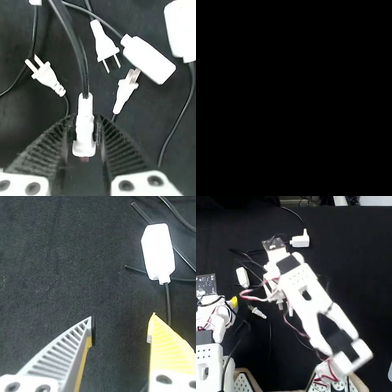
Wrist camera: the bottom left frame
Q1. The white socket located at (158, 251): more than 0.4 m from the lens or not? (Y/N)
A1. N

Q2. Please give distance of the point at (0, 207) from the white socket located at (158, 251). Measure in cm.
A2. 19.3 cm

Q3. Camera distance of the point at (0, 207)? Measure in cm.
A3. 22.5 cm

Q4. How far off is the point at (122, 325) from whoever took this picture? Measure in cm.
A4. 18.0 cm

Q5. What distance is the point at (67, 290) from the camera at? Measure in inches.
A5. 7.6 in

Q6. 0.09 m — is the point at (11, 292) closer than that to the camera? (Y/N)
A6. N

